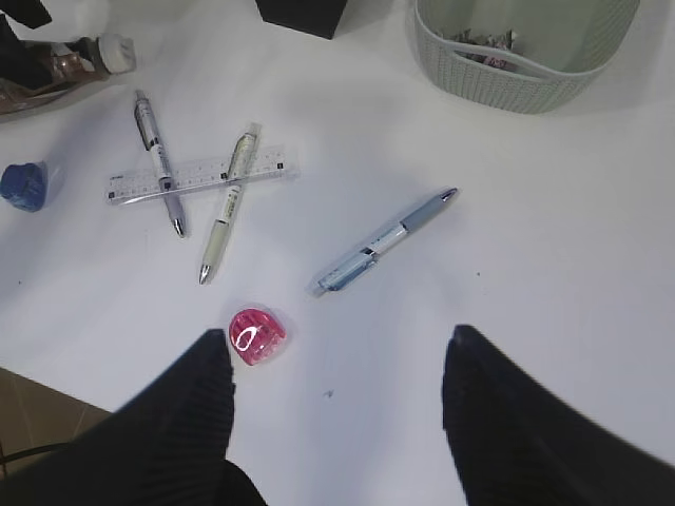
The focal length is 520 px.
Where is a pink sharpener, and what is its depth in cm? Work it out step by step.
Location: (256, 334)
Opposite edges: (235, 315), (273, 352)
Size in the image = sqrt((273 - 235)^2 + (352 - 315)^2) = 53 px
Actual size ≈ 4.2 cm
Depth = focal length * actual size / size in the image = 520 * 4.2 / 53 = 41.2 cm
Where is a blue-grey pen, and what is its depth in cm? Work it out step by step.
Location: (352, 268)
Opposite edges: (318, 294), (457, 190)
Size in the image = sqrt((457 - 318)^2 + (294 - 190)^2) = 174 px
Actual size ≈ 14.4 cm
Depth = focal length * actual size / size in the image = 520 * 14.4 / 174 = 43.0 cm
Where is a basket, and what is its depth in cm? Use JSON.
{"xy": [571, 37], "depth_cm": 45.5}
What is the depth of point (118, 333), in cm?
43.7
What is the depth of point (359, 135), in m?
0.46
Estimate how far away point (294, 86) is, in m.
0.48
